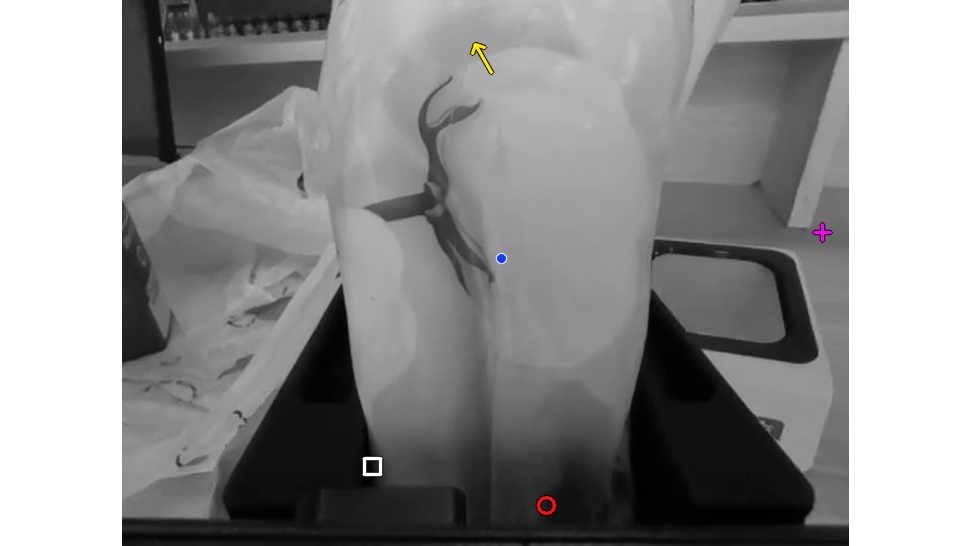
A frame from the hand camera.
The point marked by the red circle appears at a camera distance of 8.0 cm.
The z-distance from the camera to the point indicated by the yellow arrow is 7.2 cm.
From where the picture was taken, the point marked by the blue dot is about 7.0 cm away.
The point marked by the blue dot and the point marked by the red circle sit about 4.1 cm from each other.
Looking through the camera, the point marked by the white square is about 7.8 cm away.
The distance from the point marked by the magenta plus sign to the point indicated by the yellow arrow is 48.9 cm.
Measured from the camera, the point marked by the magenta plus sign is 45.8 cm away.
